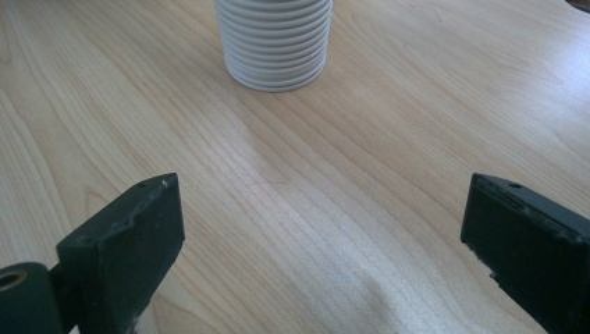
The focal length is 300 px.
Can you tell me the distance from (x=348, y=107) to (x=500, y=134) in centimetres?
9.6

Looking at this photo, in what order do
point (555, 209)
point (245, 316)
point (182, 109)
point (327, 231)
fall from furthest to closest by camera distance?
point (182, 109)
point (327, 231)
point (245, 316)
point (555, 209)

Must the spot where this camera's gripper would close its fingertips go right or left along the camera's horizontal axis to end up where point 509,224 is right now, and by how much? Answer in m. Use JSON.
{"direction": "right", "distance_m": 0.045}

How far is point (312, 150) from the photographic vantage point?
0.588 ft

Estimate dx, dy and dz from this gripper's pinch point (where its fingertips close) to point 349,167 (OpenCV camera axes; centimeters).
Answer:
(2.3, -0.6, 6.1)

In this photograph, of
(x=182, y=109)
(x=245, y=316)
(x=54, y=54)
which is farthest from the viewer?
(x=54, y=54)

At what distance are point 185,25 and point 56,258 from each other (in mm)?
189

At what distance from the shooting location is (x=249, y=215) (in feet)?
0.516

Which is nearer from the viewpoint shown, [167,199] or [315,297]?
[167,199]

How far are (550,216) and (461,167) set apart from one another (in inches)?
4.53

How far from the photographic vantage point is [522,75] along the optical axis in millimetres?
217

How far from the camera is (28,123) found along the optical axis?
188 millimetres

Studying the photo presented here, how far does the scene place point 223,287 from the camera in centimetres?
13.8

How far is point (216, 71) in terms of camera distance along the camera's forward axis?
0.705ft

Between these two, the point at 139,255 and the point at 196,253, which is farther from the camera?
the point at 196,253

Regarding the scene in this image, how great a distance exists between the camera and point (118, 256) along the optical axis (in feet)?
0.204

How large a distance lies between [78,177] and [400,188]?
179 mm

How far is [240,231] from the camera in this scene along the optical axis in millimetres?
152

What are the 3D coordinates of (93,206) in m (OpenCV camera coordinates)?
(-0.106, 0.021, 0.158)

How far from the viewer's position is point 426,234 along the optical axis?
15.3 centimetres

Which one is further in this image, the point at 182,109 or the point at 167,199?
the point at 182,109

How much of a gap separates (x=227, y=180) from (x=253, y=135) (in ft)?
0.111

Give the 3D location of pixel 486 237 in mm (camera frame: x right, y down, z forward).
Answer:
(53, 20, 83)

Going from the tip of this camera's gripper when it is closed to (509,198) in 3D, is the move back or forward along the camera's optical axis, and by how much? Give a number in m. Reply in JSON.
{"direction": "back", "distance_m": 0.037}

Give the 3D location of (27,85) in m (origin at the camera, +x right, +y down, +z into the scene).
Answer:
(-0.183, -0.056, 0.206)

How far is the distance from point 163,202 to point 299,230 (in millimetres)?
85

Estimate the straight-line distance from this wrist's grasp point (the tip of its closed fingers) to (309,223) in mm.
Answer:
48
